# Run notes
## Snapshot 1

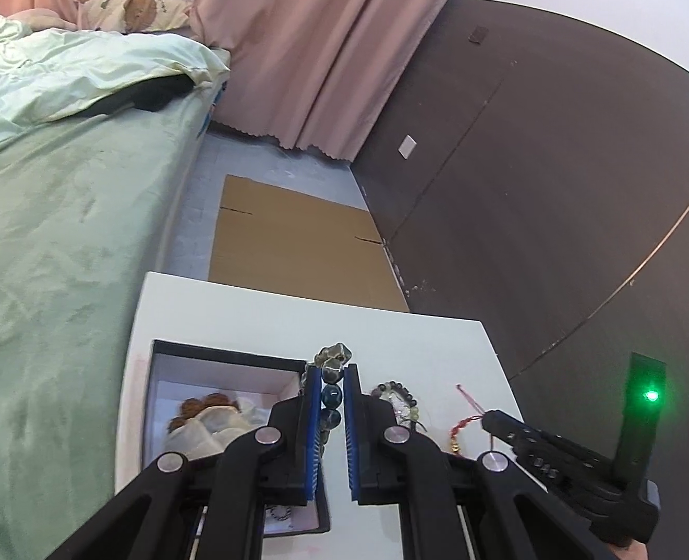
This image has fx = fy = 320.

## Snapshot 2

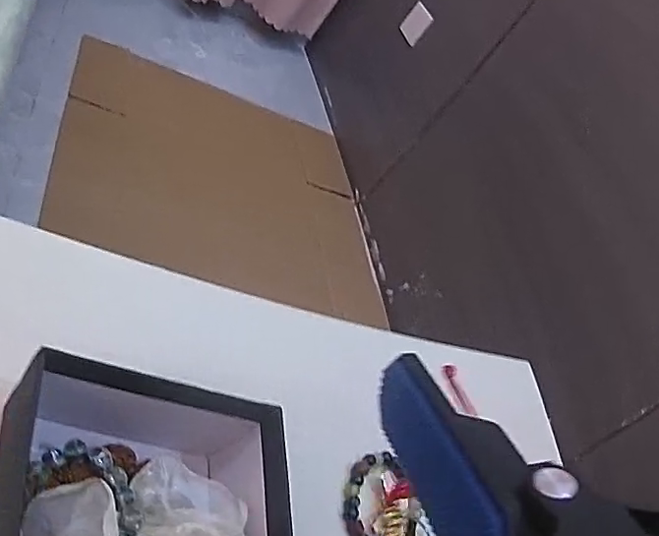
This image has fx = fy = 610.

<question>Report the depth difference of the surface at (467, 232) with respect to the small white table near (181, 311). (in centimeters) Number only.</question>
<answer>78.6</answer>
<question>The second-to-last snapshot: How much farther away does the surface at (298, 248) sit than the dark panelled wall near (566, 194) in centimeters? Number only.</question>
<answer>45.7</answer>
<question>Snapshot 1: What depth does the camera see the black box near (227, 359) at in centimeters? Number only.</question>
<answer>19.6</answer>
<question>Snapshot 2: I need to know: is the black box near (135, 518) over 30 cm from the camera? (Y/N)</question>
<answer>N</answer>
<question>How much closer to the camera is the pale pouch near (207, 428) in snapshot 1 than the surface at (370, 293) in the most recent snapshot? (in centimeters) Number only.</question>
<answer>107.2</answer>
